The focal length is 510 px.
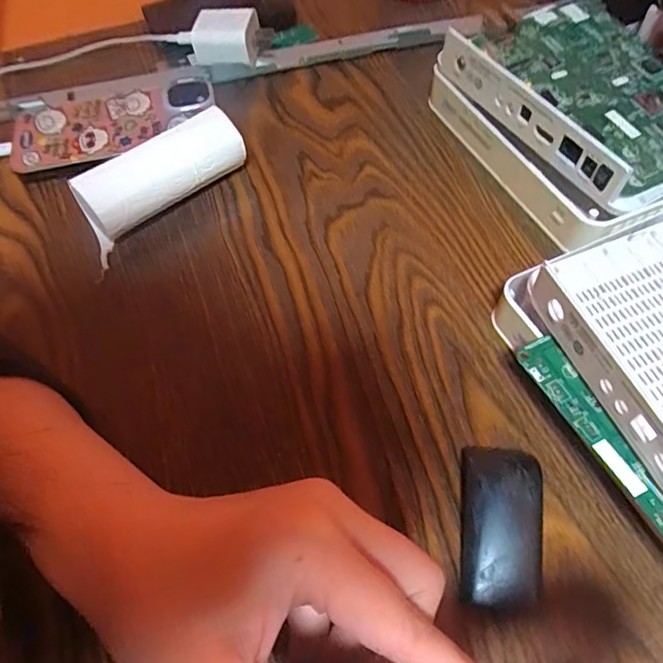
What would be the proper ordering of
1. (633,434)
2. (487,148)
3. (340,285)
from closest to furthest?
(633,434) → (340,285) → (487,148)

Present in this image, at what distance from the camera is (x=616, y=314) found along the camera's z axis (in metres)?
0.242

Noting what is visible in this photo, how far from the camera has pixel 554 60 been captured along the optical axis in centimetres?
34.5

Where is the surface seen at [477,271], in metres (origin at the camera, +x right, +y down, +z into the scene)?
(0.086, -0.035, 0.307)

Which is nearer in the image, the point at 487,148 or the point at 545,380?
the point at 545,380

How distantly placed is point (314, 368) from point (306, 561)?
148 mm

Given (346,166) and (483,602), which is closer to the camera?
(483,602)

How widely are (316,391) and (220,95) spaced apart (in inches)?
10.16

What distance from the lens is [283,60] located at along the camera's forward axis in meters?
0.406

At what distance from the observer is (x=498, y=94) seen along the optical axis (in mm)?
327

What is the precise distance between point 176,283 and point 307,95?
0.182 m

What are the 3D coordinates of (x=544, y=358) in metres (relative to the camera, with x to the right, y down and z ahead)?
(0.099, 0.013, 0.240)

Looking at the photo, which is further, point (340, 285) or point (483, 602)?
point (340, 285)

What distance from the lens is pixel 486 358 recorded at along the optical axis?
0.898 feet

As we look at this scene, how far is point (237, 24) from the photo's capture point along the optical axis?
38.0 cm

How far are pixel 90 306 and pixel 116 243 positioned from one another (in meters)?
0.044

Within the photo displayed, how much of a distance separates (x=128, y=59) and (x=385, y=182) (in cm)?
23.3

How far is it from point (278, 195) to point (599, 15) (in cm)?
24.9

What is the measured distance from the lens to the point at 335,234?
325 millimetres

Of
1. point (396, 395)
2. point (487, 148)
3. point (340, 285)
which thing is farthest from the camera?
point (487, 148)

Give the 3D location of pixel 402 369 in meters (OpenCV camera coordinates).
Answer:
(0.038, 0.021, 0.270)

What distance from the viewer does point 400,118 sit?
0.379 meters

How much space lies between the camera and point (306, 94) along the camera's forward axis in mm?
394
